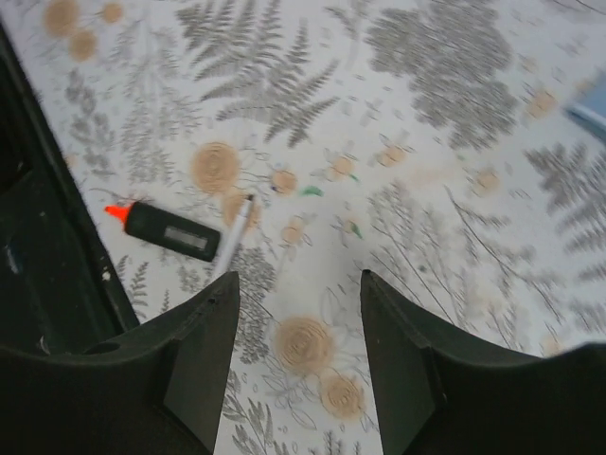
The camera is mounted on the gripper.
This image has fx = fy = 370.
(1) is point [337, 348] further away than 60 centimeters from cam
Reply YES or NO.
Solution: NO
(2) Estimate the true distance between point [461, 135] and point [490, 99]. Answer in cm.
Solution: 3 centimeters
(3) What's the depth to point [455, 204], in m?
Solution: 0.24 meters
